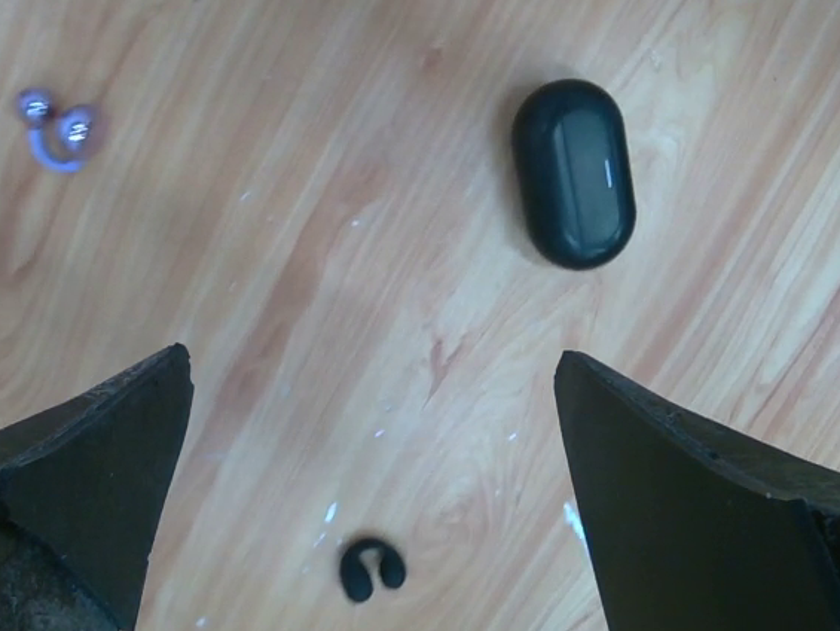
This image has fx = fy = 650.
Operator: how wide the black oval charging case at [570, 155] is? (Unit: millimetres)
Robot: 37 millimeters.
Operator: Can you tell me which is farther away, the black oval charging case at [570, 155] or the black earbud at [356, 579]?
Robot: The black earbud.
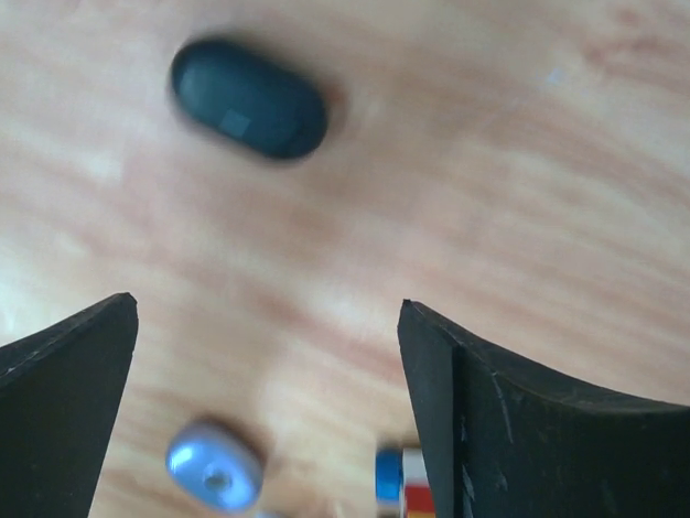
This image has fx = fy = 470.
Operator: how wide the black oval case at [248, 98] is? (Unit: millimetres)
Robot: 33 millimeters.
